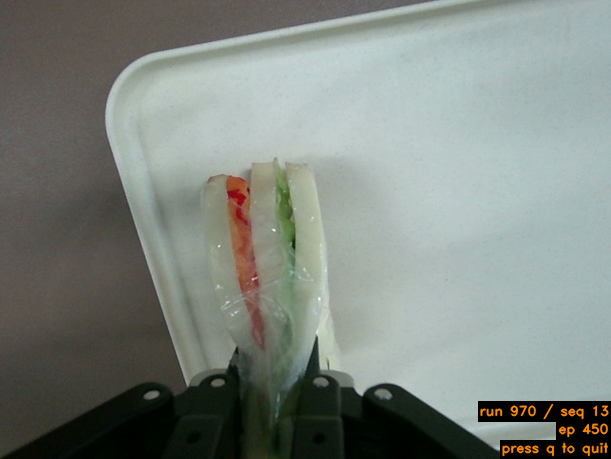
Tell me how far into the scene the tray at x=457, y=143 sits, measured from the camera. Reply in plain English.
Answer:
The camera is separated from the tray at x=457, y=143 by 19.5 cm.
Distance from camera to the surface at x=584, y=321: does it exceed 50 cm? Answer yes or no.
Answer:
No.
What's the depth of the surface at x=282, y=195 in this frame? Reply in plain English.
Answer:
The distance between the lens and the surface at x=282, y=195 is 15.2 cm.
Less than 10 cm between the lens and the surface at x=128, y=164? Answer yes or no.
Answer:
No.
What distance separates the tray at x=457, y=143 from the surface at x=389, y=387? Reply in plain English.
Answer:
The segment joining the tray at x=457, y=143 and the surface at x=389, y=387 has a length of 13.8 cm.
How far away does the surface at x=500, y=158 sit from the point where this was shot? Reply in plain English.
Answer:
Measured from the camera, the surface at x=500, y=158 is 19.8 cm away.
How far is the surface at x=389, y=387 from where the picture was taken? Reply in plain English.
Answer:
The camera sees the surface at x=389, y=387 at a depth of 11.1 cm.
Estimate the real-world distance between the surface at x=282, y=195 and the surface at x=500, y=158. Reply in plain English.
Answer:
The surface at x=282, y=195 and the surface at x=500, y=158 are 12.5 cm apart.
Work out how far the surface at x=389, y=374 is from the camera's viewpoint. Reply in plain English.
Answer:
The distance between the lens and the surface at x=389, y=374 is 23.4 cm.
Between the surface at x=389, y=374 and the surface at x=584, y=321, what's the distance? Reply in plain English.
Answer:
The actual distance between the surface at x=389, y=374 and the surface at x=584, y=321 is close to 12.4 cm.
